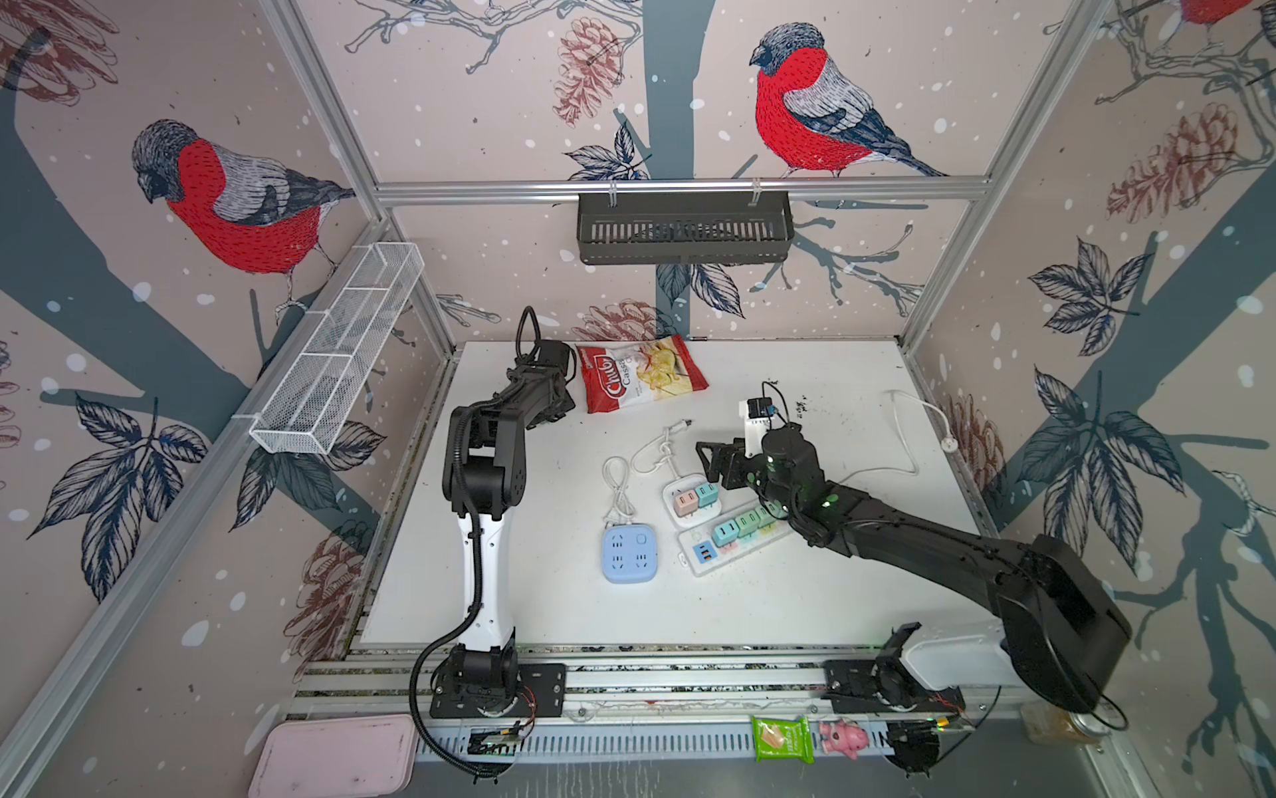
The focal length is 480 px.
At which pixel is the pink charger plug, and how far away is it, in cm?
(685, 505), 87.5 cm
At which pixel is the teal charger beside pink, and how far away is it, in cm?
(706, 494), 88.6 cm
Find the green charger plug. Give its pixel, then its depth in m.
(745, 524), 0.849 m
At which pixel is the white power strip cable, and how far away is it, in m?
(949, 444), 1.017 m
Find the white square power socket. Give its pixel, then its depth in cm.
(701, 517), 90.3 cm
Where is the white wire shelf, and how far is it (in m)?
(379, 283), 0.920 m
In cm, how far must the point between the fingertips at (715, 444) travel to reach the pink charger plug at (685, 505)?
12.7
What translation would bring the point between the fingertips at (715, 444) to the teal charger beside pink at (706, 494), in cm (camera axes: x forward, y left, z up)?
3.9, 1.1, -9.6
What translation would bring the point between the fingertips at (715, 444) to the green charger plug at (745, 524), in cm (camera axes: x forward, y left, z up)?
0.2, -5.3, -14.0
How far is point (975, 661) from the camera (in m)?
0.532
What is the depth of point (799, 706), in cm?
73.9
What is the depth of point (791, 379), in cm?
115.4
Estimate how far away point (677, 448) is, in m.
1.035
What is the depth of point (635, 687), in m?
0.765
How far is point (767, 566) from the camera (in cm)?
87.6
